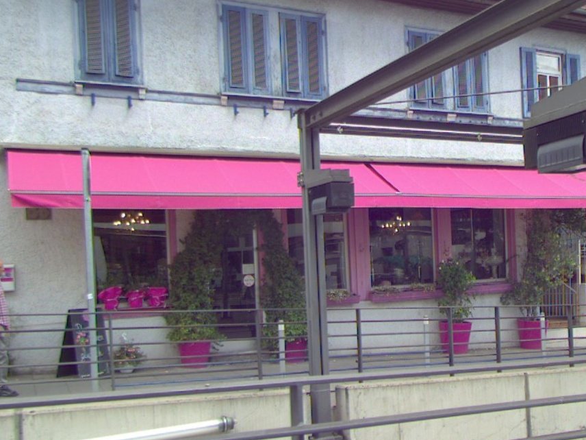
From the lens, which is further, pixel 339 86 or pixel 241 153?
pixel 241 153

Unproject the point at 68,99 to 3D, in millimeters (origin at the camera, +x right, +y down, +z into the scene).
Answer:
(-3439, -1773, 11228)

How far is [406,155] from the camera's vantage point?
13.1 meters

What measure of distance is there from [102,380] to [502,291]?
8.31 metres

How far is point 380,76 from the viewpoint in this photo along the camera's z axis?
382cm

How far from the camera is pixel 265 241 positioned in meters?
12.2

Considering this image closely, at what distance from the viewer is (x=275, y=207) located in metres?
12.3

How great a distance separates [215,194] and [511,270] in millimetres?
7116

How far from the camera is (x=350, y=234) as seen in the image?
42.2ft

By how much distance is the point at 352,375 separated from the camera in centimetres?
1005

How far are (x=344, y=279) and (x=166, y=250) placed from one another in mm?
3344

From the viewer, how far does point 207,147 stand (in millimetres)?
11897

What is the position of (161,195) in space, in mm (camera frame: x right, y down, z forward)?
(-1880, -328, 10225)

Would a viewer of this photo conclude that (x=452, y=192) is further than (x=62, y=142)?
Yes

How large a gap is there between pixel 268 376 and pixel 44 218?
13.7 ft

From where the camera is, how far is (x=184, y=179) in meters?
10.7

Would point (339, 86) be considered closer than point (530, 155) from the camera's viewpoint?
No

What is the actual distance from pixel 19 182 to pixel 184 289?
299cm

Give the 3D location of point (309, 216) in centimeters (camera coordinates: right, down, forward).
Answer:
(12, -2, 489)

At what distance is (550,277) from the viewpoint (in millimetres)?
13434

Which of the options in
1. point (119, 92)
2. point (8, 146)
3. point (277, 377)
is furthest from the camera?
point (119, 92)

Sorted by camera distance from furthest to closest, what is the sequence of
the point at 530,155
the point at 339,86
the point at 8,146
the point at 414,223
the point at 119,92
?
the point at 414,223
the point at 119,92
the point at 8,146
the point at 339,86
the point at 530,155

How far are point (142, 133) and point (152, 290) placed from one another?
8.09 feet
